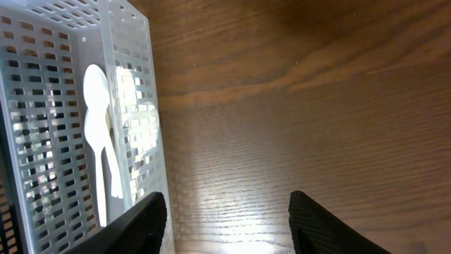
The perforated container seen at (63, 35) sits 31.4 centimetres from the gripper's fingertips.
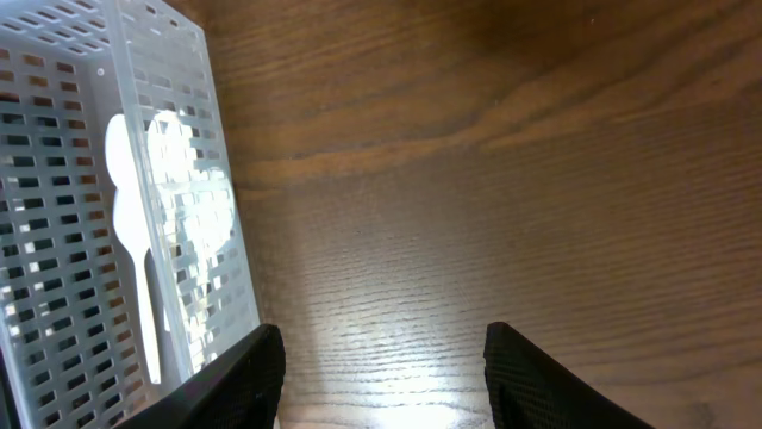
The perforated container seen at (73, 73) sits 32.1 centimetres from the gripper's fingertips.
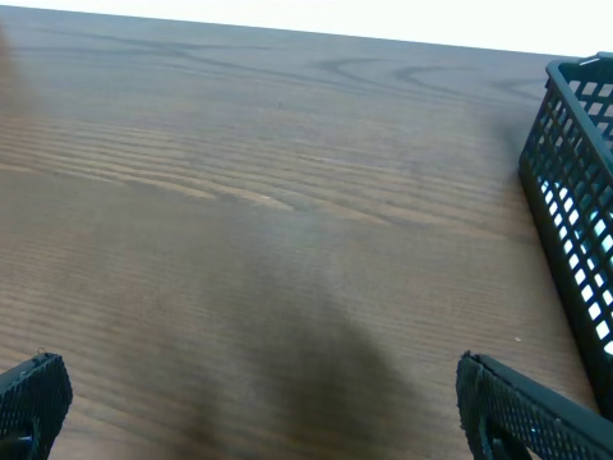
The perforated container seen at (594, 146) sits 25.5 centimetres from the gripper's fingertips.
